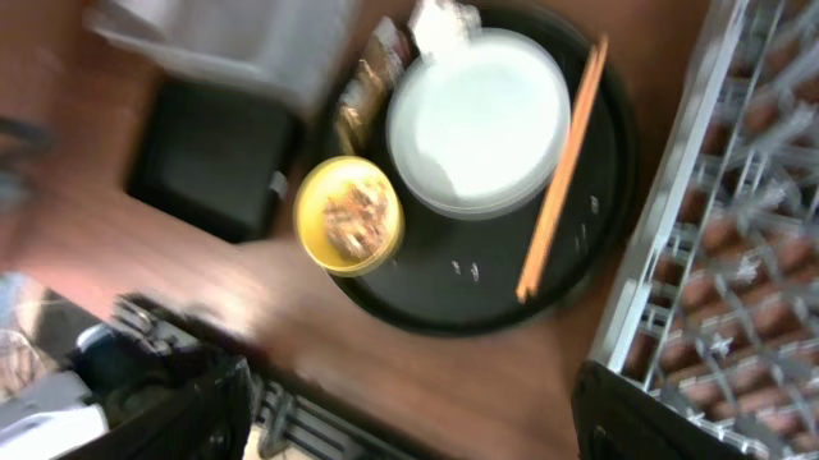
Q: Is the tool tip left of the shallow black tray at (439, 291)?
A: Yes
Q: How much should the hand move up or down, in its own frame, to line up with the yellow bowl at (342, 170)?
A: The TCP, moving up or down in the tool frame to center on the yellow bowl at (342, 170), needs to go 2.4 inches down.
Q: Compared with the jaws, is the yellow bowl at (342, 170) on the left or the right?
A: Confirmed: left.
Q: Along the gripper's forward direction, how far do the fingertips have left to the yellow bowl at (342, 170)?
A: 14.7 inches in the pointing direction.
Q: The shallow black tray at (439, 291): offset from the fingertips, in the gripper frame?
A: Move the gripper 1.3 inches right, 6.8 inches down and 11.8 inches forward.
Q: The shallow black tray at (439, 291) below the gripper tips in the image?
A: No.
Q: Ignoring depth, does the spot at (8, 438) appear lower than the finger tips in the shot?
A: Yes.
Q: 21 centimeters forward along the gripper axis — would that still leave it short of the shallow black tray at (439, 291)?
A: Yes
